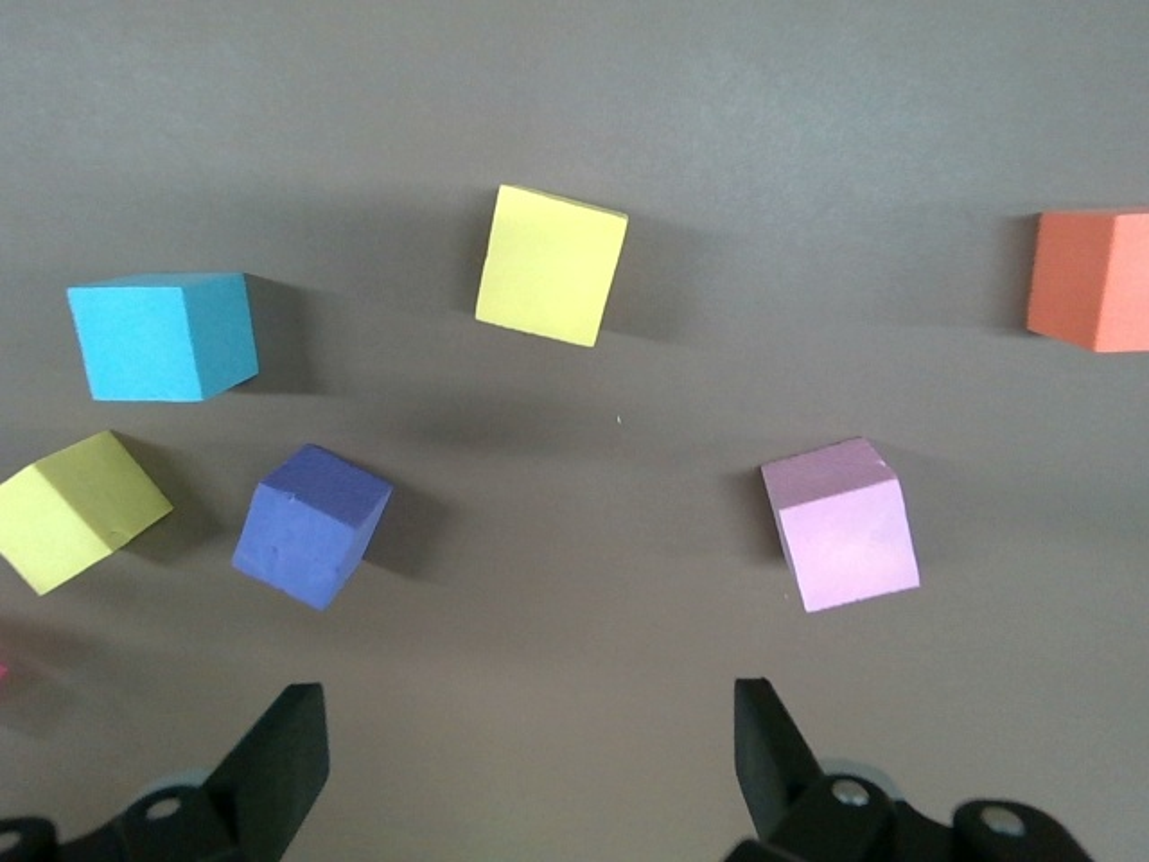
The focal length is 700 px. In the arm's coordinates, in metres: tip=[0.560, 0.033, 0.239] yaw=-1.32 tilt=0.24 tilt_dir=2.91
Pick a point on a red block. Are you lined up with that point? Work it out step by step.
Red block: at (1090, 270)
Where the gripper would land: (603, 399)
Offset right in the image: about 0.220 m
Offset up in the image: about 0.076 m
Image right, in the arm's axes = (cos(yaw), sin(yaw)) = (cos(-1.32), sin(-1.32)) = (0.248, -0.969)
Image up, in the arm's axes = (-sin(yaw), cos(yaw)) = (0.969, 0.248)
Move = offset right * image right + offset up * image up = 0.220 * (0.248, -0.969) + 0.076 * (0.969, 0.248) = (0.128, -0.194) m
New position = tip + move = (0.560, 0.033) + (0.128, -0.194) = (0.688, -0.161) m
Distance to move = sqrt(0.128^2 + (-0.194)^2) = 0.232 m
Lined up (within 0.02 m)? 0.232 >= 0.02, so no
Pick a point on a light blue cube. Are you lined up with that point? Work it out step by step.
Light blue cube: at (166, 336)
Where the gripper would land: (603, 399)
Offset right in the image: about -0.213 m
Offset up in the image: about 0.047 m
Image right, in the arm's axes = (cos(yaw), sin(yaw)) = (cos(-1.32), sin(-1.32)) = (0.248, -0.969)
Image up, in the arm's axes = (-sin(yaw), cos(yaw)) = (0.969, 0.248)
Move = offset right * image right + offset up * image up = -0.213 * (0.248, -0.969) + 0.047 * (0.969, 0.248) = (-0.007, 0.218) m
New position = tip + move = (0.560, 0.033) + (-0.007, 0.218) = (0.553, 0.251) m
Distance to move = sqrt((-0.007)^2 + 0.218^2) = 0.218 m
Lined up (within 0.02 m)? 0.218 >= 0.02, so no
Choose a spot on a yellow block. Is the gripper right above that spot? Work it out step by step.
Yellow block: at (552, 252)
Where the gripper would land: (603, 399)
Offset right in the image: about -0.018 m
Offset up in the image: about 0.086 m
Image right, in the arm's axes = (cos(yaw), sin(yaw)) = (cos(-1.32), sin(-1.32)) = (0.248, -0.969)
Image up, in the arm's axes = (-sin(yaw), cos(yaw)) = (0.969, 0.248)
Move = offset right * image right + offset up * image up = -0.018 * (0.248, -0.969) + 0.086 * (0.969, 0.248) = (0.079, 0.039) m
New position = tip + move = (0.560, 0.033) + (0.079, 0.039) = (0.639, 0.072) m
Distance to move = sqrt(0.079^2 + 0.039^2) = 0.088 m
Lined up (within 0.02 m)? 0.088 >= 0.02, so no
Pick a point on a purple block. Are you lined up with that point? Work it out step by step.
Purple block: at (835, 494)
Where the gripper would land: (603, 399)
Offset right in the image: about 0.119 m
Offset up in the image: about -0.032 m
Image right, in the arm's axes = (cos(yaw), sin(yaw)) = (cos(-1.32), sin(-1.32)) = (0.248, -0.969)
Image up, in the arm's axes = (-sin(yaw), cos(yaw)) = (0.969, 0.248)
Move = offset right * image right + offset up * image up = 0.119 * (0.248, -0.969) + (-0.032) * (0.969, 0.248) = (-0.001, -0.123) m
New position = tip + move = (0.560, 0.033) + (-0.001, -0.123) = (0.559, -0.090) m
Distance to move = sqrt((-0.001)^2 + (-0.123)^2) = 0.123 m
Lined up (within 0.02 m)? 0.123 >= 0.02, so no
